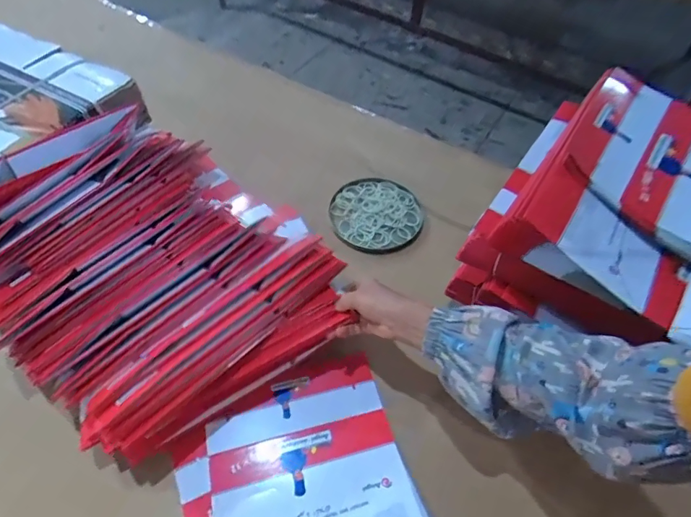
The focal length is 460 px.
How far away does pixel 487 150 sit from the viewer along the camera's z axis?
6.645 ft

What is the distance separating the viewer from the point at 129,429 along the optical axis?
515mm

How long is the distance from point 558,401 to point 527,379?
35 millimetres

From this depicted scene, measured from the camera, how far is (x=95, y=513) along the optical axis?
80.1 cm

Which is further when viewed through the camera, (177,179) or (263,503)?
(177,179)

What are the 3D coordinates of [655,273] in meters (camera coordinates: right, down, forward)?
(0.338, 0.016, 0.501)

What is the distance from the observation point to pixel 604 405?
0.377 metres

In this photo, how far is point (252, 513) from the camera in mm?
544

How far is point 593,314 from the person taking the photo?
549 millimetres

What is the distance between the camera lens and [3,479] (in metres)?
0.758

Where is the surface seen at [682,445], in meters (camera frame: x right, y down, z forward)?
(0.250, 0.139, 0.340)

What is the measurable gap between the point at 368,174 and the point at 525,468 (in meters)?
0.601

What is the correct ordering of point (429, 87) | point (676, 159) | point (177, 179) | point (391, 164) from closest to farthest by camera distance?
point (676, 159) < point (177, 179) < point (391, 164) < point (429, 87)

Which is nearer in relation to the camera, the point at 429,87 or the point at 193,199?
the point at 193,199

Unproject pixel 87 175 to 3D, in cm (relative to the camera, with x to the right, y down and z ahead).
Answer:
(-39.8, -12.9, 70.7)

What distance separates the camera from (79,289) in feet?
2.033

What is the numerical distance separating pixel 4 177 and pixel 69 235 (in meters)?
0.116

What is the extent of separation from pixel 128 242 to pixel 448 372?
485 millimetres

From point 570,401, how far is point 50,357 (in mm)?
618

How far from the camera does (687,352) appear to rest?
0.365 meters

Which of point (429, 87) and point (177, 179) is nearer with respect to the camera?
point (177, 179)

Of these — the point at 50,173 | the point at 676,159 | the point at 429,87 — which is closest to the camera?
the point at 676,159

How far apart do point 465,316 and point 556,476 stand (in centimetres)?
25.6
